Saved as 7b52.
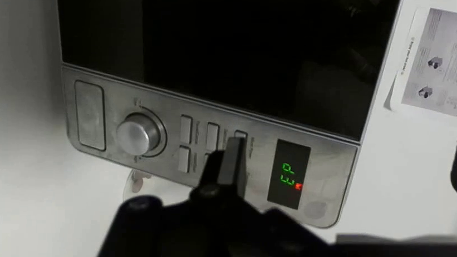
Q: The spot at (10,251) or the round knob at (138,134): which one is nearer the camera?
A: the round knob at (138,134)
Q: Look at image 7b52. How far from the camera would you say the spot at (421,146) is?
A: about 27.6 inches
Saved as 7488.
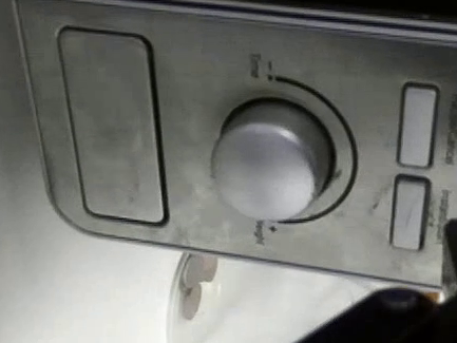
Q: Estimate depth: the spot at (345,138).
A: about 8.1 inches
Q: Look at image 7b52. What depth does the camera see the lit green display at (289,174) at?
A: about 11.3 inches
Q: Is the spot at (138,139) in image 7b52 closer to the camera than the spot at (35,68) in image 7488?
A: no
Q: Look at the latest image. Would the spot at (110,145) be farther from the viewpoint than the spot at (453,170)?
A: yes
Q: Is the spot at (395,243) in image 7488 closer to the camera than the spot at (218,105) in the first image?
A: yes
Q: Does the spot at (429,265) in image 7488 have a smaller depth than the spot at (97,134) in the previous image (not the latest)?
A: yes
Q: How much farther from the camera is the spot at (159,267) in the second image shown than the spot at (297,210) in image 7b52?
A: 3.8 inches
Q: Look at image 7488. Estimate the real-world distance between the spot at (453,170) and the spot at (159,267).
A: about 8.7 inches
